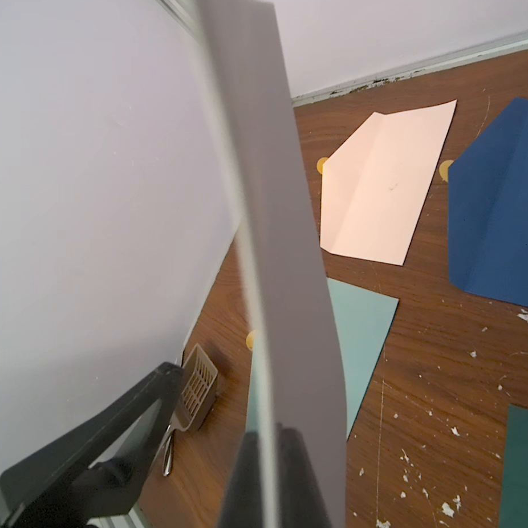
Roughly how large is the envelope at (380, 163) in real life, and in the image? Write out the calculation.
Actual size ~ 22.4 cm
Edge pixels: (350, 256), (397, 113)
Size in pixels = sqrt((397 - 350)**2 + (256 - 113)**2) = 151 px
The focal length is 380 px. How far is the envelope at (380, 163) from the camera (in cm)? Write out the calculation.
Depth = focal length * actual size / size in pixels = 380 * 22.4 / 151 = 56.4 cm
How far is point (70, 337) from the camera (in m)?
0.63
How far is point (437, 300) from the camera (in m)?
0.42
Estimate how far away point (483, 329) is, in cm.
37.3
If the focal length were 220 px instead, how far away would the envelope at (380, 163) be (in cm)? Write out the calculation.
Depth = focal length * actual size / size in pixels = 220 * 22.4 / 151 = 32.6 cm
